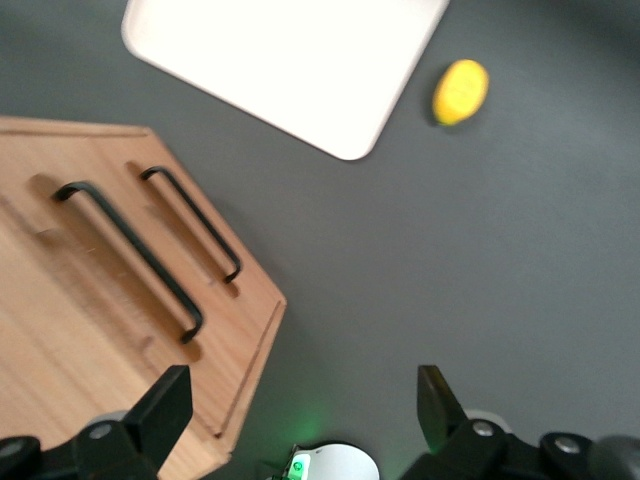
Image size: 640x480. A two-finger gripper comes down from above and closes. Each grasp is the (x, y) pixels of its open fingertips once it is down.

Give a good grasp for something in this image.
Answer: [[431, 83], [480, 106]]

